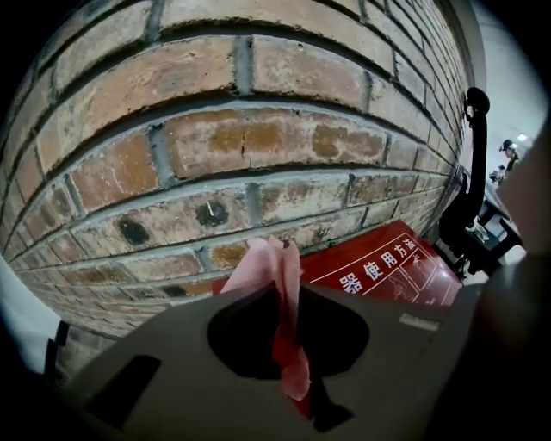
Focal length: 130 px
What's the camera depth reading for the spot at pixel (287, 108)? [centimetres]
8.2
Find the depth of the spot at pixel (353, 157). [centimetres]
12.5
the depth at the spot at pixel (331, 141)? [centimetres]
10.8
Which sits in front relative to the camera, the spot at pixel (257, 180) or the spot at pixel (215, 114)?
spot at pixel (215, 114)
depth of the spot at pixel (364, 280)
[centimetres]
12.7
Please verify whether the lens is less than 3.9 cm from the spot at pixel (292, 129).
Nope
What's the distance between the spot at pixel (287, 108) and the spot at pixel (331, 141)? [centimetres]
5.2
